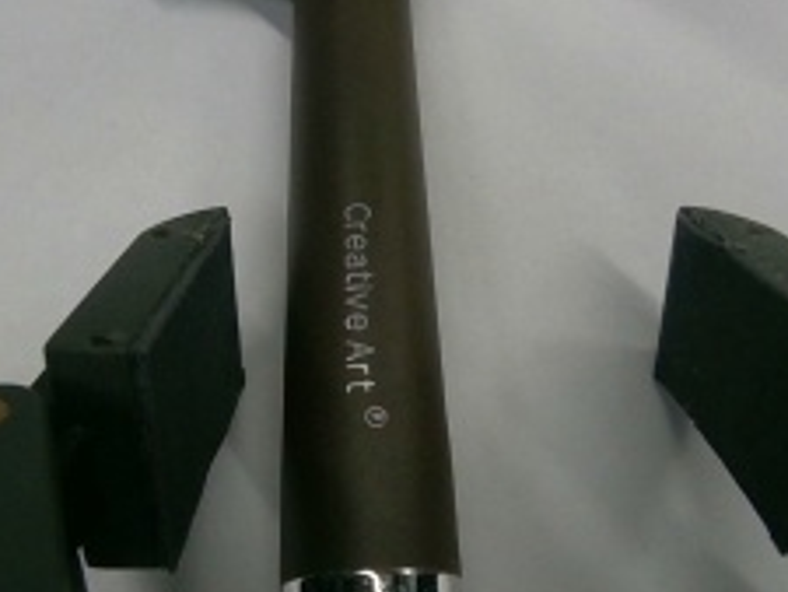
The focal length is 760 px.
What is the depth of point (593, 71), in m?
0.128
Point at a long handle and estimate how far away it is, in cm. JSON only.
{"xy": [365, 499], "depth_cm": 7.5}
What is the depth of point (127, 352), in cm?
6.3
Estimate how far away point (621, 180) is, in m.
0.118
